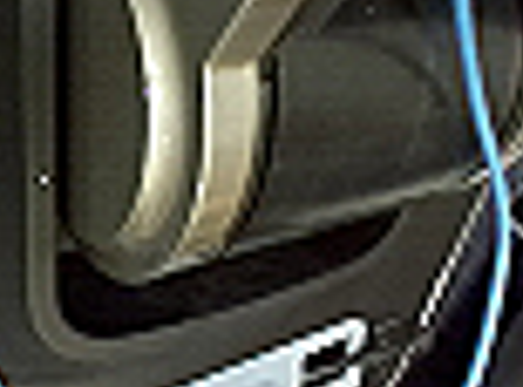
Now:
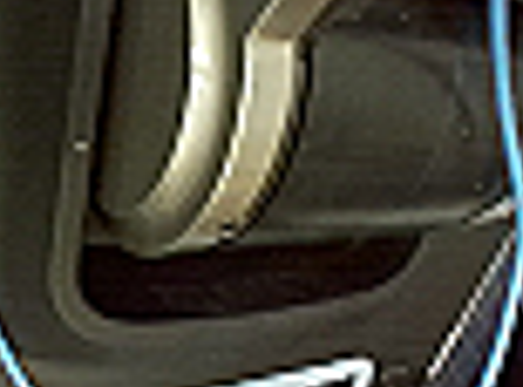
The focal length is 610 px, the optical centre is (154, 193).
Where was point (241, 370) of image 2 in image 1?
[235, 352]
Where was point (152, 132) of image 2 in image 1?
[117, 167]
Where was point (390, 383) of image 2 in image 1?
[383, 336]
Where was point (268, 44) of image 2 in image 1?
[227, 70]
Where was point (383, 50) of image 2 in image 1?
[350, 49]
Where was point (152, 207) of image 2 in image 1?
[129, 236]
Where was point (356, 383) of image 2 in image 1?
[350, 343]
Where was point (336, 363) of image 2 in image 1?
[328, 329]
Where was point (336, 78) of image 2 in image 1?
[302, 88]
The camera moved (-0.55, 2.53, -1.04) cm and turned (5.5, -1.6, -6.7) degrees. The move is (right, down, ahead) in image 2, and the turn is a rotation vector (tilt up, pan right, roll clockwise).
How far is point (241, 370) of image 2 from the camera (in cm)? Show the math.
Same point in image 1: (235, 352)
Lens distortion: small
With the camera's turn undone = (235, 352) rotated by (-5.5, 1.6, 6.7) degrees = (232, 427)
Parallax in y = 427 − 370 = 57 px
Pixels from centre = 427 − 193 = 234 px
Depth = (focal length × move down − pixels from centre × move ahead) / parallax = (610 × 2.53 − 234 × (-1.04)) / 57 = (1543.3 − (-243.36)) / 57 = 1786.66 / 57 = 31.3 cm
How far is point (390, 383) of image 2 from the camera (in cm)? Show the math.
Same point in image 1: (383, 336)
Lens distortion: small
With the camera's turn undone = (383, 336) rotated by (-5.5, 1.6, 6.7) degrees = (387, 429)
Parallax in y = 429 − 383 = 46 px
Pixels from centre = 429 − 193 = 236 px
Depth = (focal length × move down − pixels from centre × move ahead) / parallax = (610 × 2.53 − 236 × (-1.04)) / 46 = (1543.3 − (-245.44)) / 46 = 1788.74 / 46 = 38.9 cm
